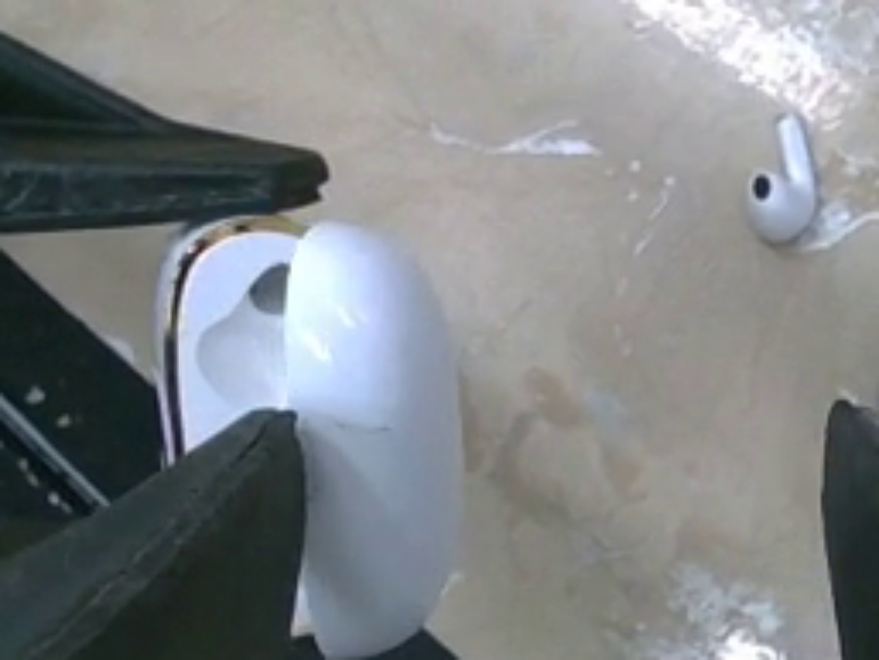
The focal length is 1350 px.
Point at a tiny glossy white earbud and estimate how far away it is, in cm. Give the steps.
Position in the image: (784, 200)
Edges: (781, 117), (781, 244)
Apparent span = 244 - 117 = 127 px
Physical span ~ 3.2 cm
Depth = focal length * physical span / apparent span = 1350 * 3.2 / 127 = 34.0 cm
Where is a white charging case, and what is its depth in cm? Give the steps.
Position in the image: (319, 323)
Edges: (309, 227), (309, 627)
Apparent span = 627 - 227 = 400 px
Physical span ~ 4.8 cm
Depth = focal length * physical span / apparent span = 1350 * 4.8 / 400 = 16.2 cm
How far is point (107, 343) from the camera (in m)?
0.382
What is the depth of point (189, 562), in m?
0.103
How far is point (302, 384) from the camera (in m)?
0.153
